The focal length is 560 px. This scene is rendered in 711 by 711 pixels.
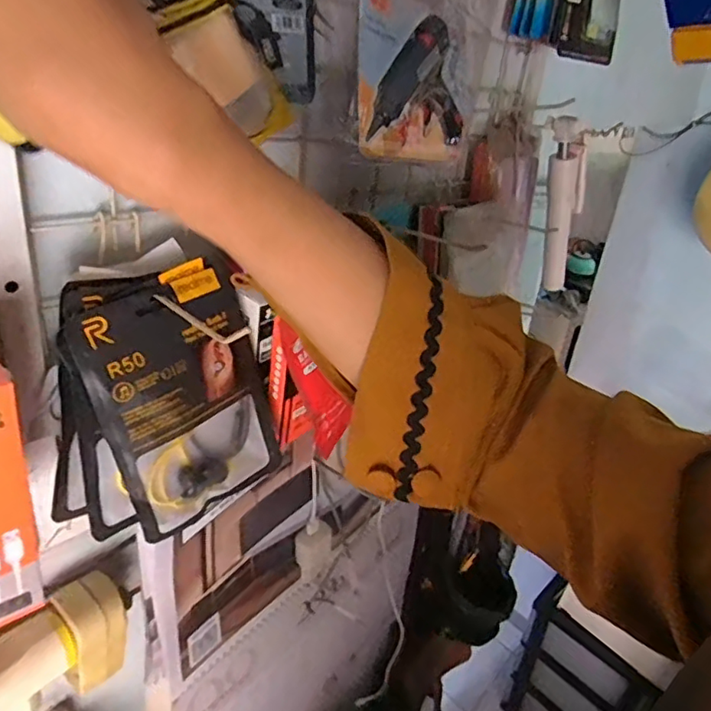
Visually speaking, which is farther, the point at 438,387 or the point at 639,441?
the point at 438,387

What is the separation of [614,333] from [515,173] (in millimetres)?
1085

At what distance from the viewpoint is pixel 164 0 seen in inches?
11.15

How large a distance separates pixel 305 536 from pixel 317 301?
1.386ft

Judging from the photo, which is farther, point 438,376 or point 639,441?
point 438,376

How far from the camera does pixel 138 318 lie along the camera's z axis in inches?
12.82

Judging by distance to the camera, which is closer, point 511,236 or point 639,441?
point 639,441

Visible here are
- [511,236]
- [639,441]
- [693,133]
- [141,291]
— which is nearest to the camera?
[639,441]

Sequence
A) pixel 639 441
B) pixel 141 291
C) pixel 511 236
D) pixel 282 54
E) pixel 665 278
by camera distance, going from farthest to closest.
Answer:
pixel 665 278, pixel 511 236, pixel 282 54, pixel 141 291, pixel 639 441

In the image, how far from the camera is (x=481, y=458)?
0.996ft

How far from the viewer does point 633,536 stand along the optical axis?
24.2 centimetres

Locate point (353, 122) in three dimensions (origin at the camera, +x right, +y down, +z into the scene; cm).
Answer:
(-0.1, -15.8, 37.0)

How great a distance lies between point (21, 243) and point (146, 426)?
122 millimetres

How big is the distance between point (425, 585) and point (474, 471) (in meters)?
0.72

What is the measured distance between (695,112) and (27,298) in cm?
149.1

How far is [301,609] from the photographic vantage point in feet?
2.28

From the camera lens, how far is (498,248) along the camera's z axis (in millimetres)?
579

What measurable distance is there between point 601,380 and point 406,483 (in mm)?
1515

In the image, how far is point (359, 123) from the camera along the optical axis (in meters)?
0.37

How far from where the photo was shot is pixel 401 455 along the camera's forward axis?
300mm

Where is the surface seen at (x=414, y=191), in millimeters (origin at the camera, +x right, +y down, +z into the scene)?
(61, -168, 561)

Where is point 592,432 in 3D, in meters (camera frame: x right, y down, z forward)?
(0.119, 0.038, 0.276)

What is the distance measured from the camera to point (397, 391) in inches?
11.27
